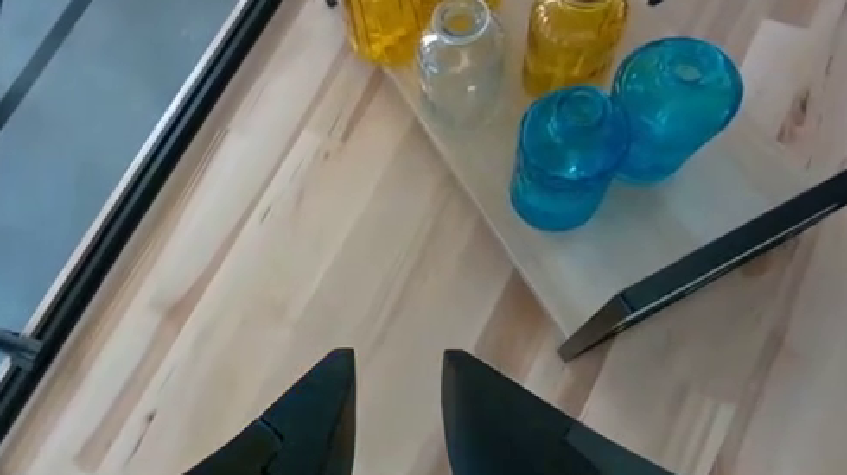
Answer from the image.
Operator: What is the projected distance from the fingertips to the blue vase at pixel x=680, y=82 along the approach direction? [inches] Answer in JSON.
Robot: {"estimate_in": 9.2}
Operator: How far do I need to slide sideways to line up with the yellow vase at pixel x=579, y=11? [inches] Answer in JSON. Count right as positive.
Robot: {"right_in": 5.2}
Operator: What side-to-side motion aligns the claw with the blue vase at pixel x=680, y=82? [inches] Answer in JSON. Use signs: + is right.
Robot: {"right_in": 6.7}
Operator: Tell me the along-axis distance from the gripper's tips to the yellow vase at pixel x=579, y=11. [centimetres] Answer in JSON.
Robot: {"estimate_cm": 29.2}
